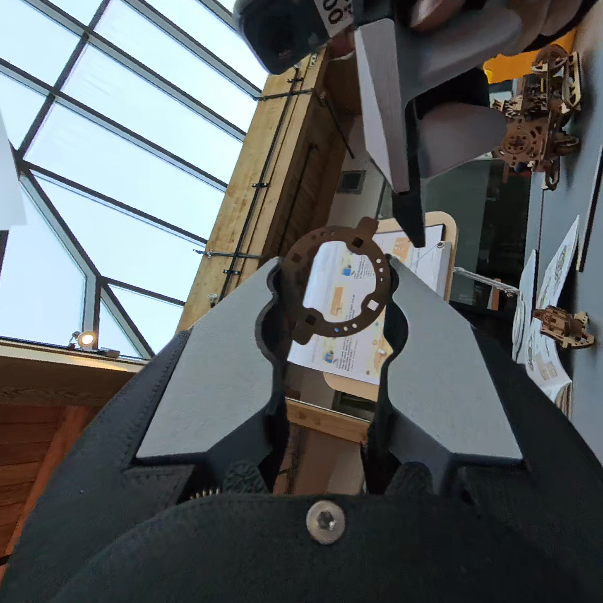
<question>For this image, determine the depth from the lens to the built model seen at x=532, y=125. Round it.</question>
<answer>31 centimetres.</answer>
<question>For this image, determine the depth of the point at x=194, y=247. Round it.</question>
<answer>440 centimetres.</answer>
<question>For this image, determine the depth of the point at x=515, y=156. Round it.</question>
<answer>34 centimetres.</answer>
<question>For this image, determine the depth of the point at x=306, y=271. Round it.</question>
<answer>13 centimetres.</answer>
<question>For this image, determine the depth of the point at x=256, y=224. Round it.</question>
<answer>404 centimetres.</answer>
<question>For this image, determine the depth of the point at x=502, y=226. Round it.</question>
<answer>413 centimetres.</answer>
